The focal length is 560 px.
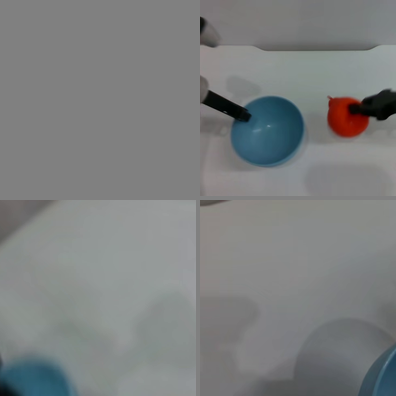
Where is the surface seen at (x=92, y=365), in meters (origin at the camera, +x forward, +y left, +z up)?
(0.471, 0.004, -0.057)

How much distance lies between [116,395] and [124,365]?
0.031 m

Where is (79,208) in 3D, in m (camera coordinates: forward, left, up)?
(0.728, 0.023, 0.114)

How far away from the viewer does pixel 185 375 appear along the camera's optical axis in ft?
1.363

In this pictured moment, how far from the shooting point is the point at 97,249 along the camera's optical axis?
623mm

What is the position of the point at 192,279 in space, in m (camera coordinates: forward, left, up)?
(0.503, -0.083, 0.016)

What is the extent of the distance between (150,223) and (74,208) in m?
0.154

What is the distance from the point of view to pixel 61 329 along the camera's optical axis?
534mm

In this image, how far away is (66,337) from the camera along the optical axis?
519 mm

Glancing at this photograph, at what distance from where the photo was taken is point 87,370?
1.541ft

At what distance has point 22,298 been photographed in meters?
0.614

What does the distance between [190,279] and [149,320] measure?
5.5cm

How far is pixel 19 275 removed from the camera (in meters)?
0.660

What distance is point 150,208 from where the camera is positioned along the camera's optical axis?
639 millimetres

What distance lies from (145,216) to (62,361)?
0.218m

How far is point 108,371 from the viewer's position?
457 millimetres
